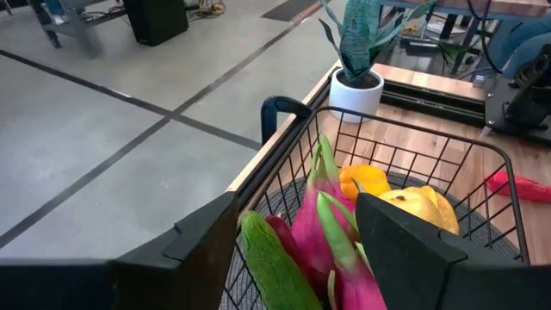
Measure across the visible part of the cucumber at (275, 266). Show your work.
Actual size ≈ 3.5 cm
Opposite edges: (254, 280), (290, 257)
Size in pixels = sqrt((290 - 254)^2 + (280 - 257)^2) = 43 px
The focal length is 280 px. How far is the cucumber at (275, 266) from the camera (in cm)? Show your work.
Distance = focal length * actual size / size in pixels = 280 * 3.5 / 43 = 22.8 cm
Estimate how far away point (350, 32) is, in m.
0.44
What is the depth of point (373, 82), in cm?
53.0
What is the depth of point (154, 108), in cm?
204.9
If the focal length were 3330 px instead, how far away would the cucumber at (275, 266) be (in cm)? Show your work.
Distance = focal length * actual size / size in pixels = 3330 * 3.5 / 43 = 271.0 cm
